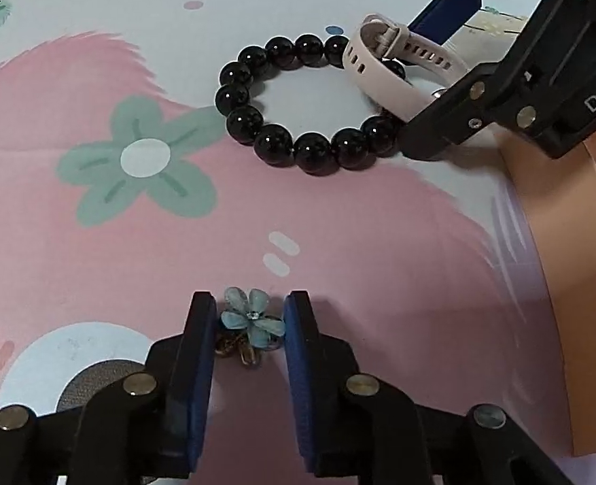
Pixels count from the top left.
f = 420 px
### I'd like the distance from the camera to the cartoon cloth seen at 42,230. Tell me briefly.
That's 139 millimeters.

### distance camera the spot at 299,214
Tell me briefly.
It's roughly 154 millimeters from the lens.

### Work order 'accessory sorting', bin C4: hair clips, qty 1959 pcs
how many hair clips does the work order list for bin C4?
1959 pcs

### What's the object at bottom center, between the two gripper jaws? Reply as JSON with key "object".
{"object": "small blue flower-shaped accessory"}

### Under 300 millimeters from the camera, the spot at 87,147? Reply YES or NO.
YES.

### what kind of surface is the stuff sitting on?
pink and white cartoon-print cloth or mat

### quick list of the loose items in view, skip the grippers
black beaded bracelet, pale pink strap, small blue flower accessory, orange box-like item at right edge

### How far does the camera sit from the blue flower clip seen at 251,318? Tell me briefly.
Looks like 123 millimeters.

